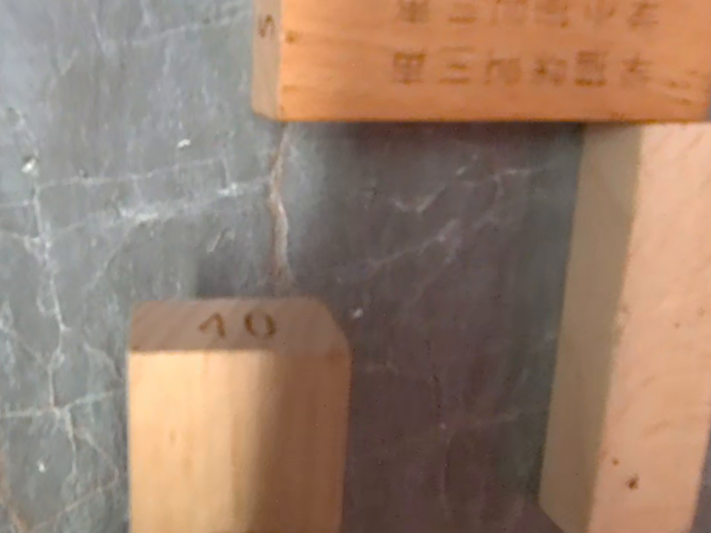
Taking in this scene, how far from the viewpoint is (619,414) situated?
14.0cm

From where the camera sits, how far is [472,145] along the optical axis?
0.423 feet

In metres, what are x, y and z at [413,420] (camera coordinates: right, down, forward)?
(0.009, 0.027, 0.140)

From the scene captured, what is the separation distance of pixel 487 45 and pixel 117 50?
0.056 meters

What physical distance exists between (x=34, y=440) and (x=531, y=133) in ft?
0.329

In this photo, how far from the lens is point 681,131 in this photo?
5.05 inches

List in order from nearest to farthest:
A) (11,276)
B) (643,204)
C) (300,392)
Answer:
(300,392)
(11,276)
(643,204)

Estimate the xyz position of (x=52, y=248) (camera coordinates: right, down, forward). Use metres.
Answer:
(-0.048, -0.003, 0.102)

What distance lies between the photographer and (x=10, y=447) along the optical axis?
0.107 meters

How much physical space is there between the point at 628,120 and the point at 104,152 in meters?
0.086

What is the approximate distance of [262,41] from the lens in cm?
10.1

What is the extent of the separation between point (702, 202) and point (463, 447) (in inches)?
2.34

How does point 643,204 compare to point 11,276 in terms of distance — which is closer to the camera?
point 11,276

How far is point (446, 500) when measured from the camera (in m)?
0.148

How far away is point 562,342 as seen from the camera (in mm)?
147

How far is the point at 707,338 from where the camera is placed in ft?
0.471

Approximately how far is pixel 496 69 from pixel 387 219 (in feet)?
0.099

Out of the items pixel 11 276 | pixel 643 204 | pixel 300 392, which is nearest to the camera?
pixel 300 392

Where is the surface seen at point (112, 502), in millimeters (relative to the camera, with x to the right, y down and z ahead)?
(-43, 38, 117)

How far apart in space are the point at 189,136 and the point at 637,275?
0.081 m

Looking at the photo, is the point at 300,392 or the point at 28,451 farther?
the point at 28,451

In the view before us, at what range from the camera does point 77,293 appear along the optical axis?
0.346ft

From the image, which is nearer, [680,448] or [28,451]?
[28,451]
